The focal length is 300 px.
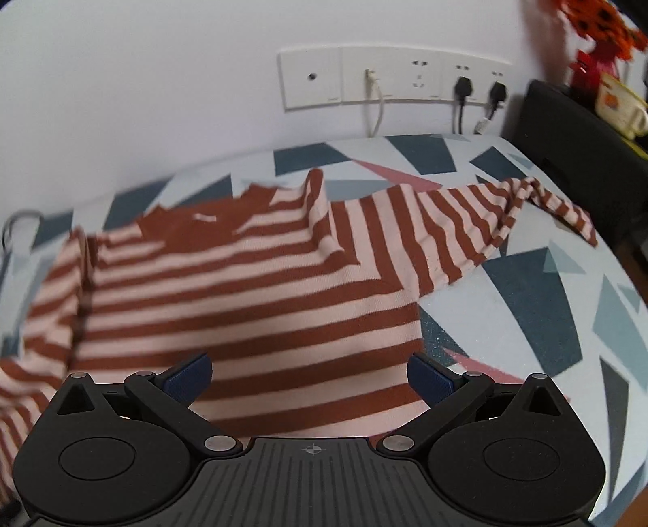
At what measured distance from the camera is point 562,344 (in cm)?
22.1

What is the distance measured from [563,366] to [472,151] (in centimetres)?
36.8

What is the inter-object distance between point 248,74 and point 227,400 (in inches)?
15.75

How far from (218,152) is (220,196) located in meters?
0.107

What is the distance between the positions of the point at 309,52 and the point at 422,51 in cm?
17.7

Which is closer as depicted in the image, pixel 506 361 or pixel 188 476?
pixel 188 476

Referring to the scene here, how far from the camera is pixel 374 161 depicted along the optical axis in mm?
406

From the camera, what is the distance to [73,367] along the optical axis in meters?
0.234

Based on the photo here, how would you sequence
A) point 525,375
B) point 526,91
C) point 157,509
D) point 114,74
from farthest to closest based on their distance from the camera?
point 526,91
point 114,74
point 525,375
point 157,509

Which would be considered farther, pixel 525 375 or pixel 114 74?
pixel 114 74

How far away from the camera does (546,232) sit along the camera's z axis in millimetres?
310

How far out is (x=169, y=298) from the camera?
0.281m

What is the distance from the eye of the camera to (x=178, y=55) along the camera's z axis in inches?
11.78

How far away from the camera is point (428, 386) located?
0.359ft

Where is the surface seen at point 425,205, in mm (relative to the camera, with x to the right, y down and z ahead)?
(138, -93, 337)

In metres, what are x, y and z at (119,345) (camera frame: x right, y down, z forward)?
(-0.180, 0.059, 0.250)

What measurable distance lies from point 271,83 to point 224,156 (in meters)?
0.137

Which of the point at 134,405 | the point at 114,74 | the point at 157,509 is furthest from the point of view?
the point at 114,74

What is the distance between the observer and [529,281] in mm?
268

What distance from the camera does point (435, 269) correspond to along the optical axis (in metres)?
0.279

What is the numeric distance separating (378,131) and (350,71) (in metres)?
0.118

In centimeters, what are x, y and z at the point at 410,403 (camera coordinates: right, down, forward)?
(7.7, 8.9, 21.0)

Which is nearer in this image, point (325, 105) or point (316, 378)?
point (316, 378)
